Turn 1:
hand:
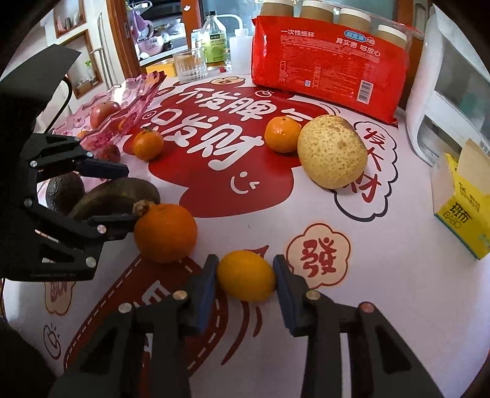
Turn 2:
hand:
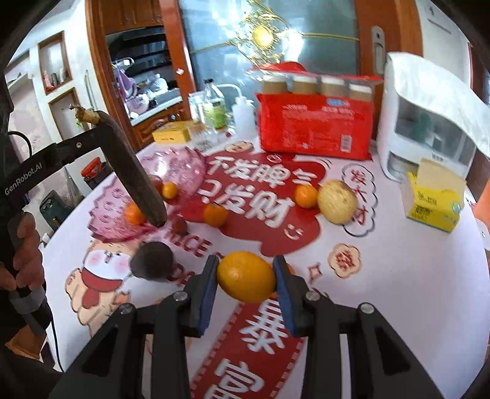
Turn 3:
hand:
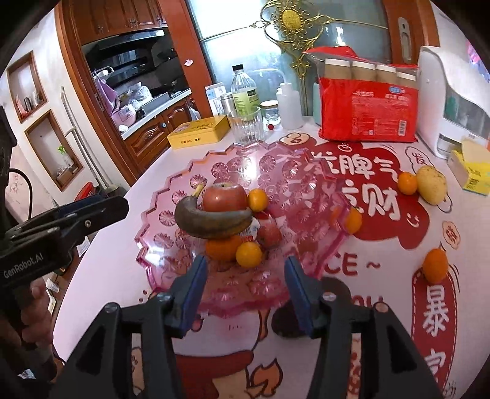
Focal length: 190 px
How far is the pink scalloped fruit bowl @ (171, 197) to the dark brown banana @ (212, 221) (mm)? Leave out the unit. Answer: 120
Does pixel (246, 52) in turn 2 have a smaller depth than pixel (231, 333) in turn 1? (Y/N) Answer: N
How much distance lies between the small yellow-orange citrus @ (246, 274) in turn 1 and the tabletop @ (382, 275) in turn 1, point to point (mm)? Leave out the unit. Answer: 113
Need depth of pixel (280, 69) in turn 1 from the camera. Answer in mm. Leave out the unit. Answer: 255
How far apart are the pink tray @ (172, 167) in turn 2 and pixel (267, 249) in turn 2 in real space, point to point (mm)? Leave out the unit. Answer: 296
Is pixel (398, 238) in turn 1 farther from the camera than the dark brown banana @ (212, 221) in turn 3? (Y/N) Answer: N
